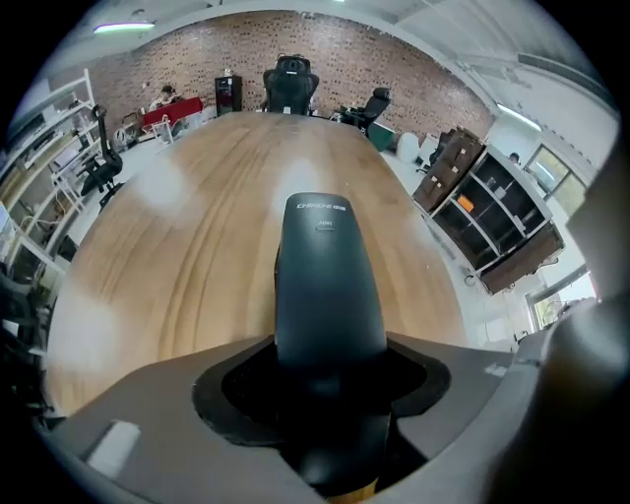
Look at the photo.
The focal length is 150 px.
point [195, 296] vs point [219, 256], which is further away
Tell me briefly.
I think point [219, 256].
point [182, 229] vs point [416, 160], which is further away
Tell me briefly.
I think point [416, 160].
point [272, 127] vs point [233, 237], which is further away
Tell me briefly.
I think point [272, 127].
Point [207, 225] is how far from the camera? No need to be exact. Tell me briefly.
Point [207, 225] sits about 12 cm away.
